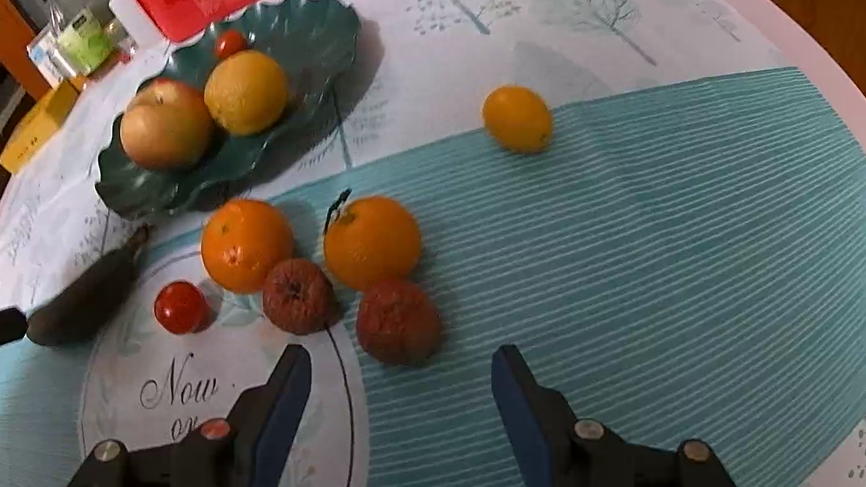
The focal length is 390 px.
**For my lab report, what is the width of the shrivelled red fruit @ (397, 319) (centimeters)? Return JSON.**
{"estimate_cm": 3.0}

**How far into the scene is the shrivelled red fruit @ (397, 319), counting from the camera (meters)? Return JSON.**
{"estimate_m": 0.134}

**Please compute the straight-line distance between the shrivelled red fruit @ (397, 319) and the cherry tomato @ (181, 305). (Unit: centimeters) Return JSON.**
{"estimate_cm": 11.1}

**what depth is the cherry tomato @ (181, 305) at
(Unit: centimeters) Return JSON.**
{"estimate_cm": 16.7}

